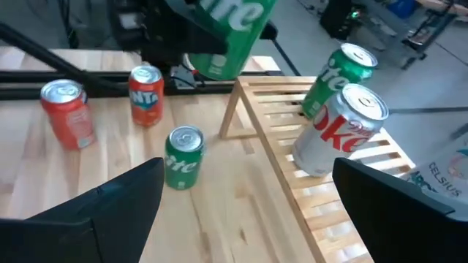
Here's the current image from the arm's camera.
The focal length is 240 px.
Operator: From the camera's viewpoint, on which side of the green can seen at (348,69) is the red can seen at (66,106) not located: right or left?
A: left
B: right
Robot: B
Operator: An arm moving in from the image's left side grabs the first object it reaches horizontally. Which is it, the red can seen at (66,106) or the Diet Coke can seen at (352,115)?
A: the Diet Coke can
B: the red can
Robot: B
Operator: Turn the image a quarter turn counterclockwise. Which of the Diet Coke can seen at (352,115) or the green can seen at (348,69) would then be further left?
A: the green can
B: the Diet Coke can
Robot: A
